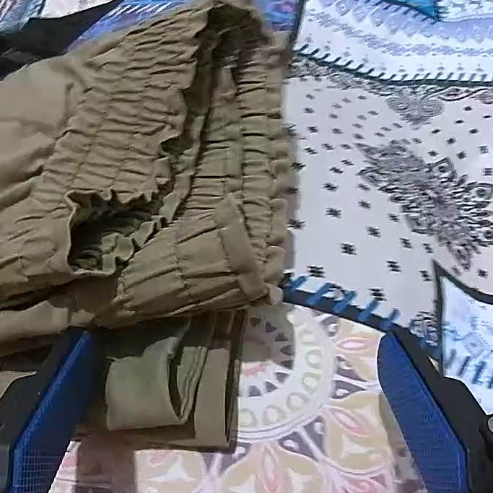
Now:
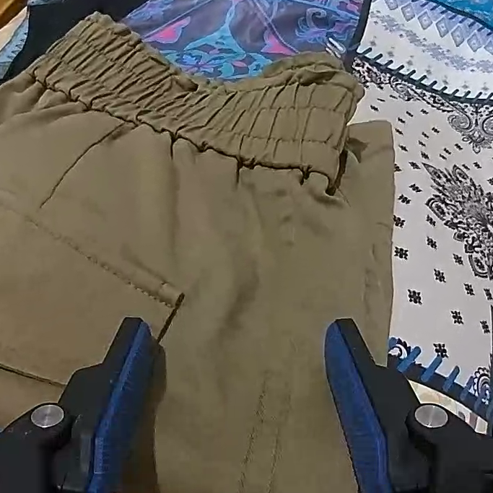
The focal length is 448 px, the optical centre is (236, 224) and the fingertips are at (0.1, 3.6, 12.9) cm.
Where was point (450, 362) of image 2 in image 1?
[388, 305]
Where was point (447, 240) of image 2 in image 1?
[382, 202]
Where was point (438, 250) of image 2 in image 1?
[371, 210]
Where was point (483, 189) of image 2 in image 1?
[423, 160]
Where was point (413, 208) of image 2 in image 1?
[345, 178]
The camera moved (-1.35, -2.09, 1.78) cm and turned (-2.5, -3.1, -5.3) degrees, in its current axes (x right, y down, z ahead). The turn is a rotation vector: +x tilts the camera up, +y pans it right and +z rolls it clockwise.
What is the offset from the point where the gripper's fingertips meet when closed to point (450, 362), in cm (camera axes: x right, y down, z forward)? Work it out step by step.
Same point in image 1: (388, 305)
Lens distortion: too large to triangulate
Depth by eye ≈ 14.7 cm
Right of the camera ≈ 7.9 cm
Down from the camera ≈ 5.1 cm
From the fingertips = (right, down, depth) - fingertips = (7.9, 5.1, 14.7) - (0.1, 3.6, 12.9) = (7.8, 1.5, 1.8) cm
If I closed now, would that point be between the fingertips? no
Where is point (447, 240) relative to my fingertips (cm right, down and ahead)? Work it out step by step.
Same point in image 1: (382, 202)
Lens distortion: significant, but it mostly cancels in the depth
Without the rotation = (382, 202) rotated by (2.5, 3.1, 5.3) degrees = (412, 197)
Shift in y = 197 - 240 = -43 px
Pixels from centre = 197 - 224 = -27 px
Depth = (focal length · move down - pixels from centre · move ahead) / shift = (448 · (-2.09) - (-27) · 1.78) / (-43) = (-936.32 - (-48.06)) / (-43) = -888.26 / (-43) = 20.7 cm
Right of the camera ≈ 10.6 cm
Down from the camera ≈ 0.8 cm
From the fingertips = (right, down, depth) - fingertips = (10.6, 0.8, 20.7) - (0.1, 3.6, 12.9) = (10.5, -2.8, 7.8) cm
If I closed now, would that point be between the fingertips? no
